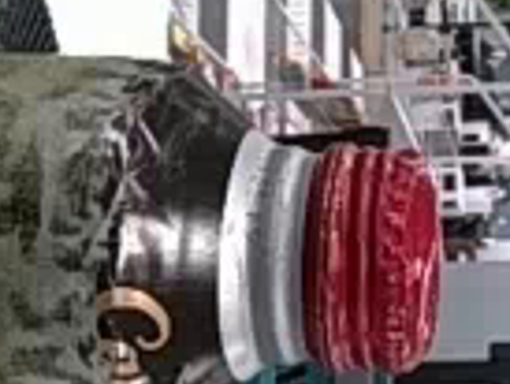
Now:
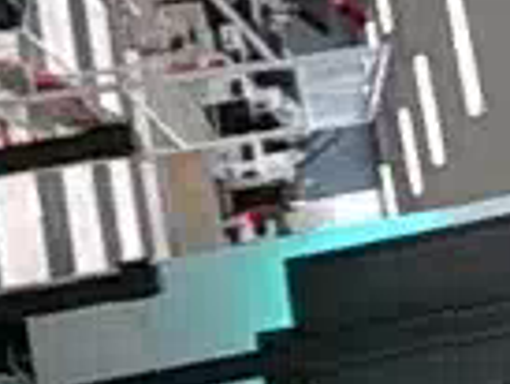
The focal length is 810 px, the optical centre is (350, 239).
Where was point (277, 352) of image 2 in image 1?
[508, 364]
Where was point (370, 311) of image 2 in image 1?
out of view
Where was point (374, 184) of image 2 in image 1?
out of view
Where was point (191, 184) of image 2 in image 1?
hidden
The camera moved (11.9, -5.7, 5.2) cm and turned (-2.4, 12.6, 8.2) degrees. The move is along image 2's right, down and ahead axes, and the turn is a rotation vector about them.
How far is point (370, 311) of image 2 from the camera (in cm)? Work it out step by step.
Same point in image 1: out of view, so can't triangulate
Depth by eye ≈ 149.4 cm
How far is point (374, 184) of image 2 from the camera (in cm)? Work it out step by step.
Same point in image 1: out of view, so can't triangulate
Depth by eye ≈ 791.1 cm
